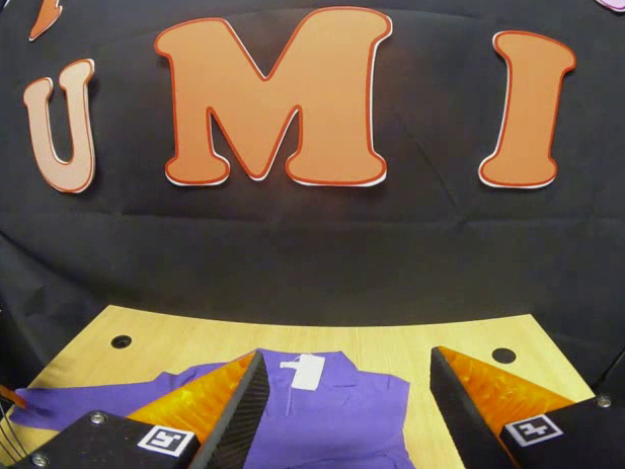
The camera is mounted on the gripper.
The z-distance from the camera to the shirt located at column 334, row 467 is 0.32 m.
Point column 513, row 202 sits 0.47 m from the camera.
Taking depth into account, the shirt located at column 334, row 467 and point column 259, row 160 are 0.50 m apart.
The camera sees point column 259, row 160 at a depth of 0.46 m.
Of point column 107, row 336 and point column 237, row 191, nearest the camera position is point column 237, row 191.
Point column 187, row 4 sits 0.34 m from the camera.
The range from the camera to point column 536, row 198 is 0.46 m.
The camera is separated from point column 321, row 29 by 0.35 m.
